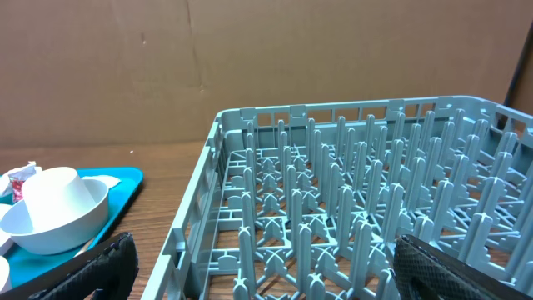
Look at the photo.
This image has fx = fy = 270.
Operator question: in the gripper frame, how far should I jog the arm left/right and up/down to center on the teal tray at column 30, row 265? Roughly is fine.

Left: 0.28 m / down: 0.19 m

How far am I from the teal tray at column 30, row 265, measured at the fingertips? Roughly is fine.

About 0.38 m

